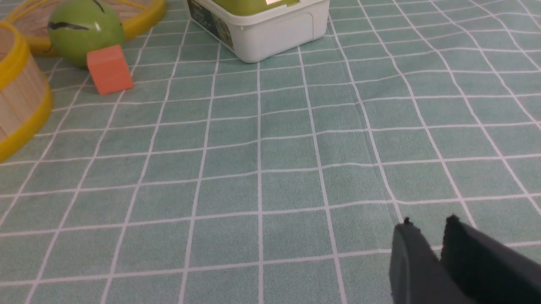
### How far is the spot at pixel <353, 210> from where the picture was taken, in meters?
The spot at pixel <353, 210> sits about 0.26 m away.

### In this picture, how far from the camera is the spot at pixel <157, 69>, in meters?
Estimated at 0.42 m.

### Depth to the spot at pixel <225, 193>, please. Answer in meters.
Roughly 0.28 m.

### Please report the distance between the lens and the spot at pixel <170, 181>. Answer in meters.
It's about 0.29 m away.

### Where along the depth axis is the spot at pixel <375, 70>, counting from the camera, in meters?
The depth is 0.39 m.

### Depth of the spot at pixel <420, 259> from the viewer, in meters?
I'd estimate 0.09 m.

### Depth to the spot at pixel <50, 219>, please. Answer in meters.
It's 0.28 m away.

### Report the point-to-point distance between the spot at pixel <170, 181> and the spot at pixel <225, 193>. Answer in meters.
I get 0.05 m.

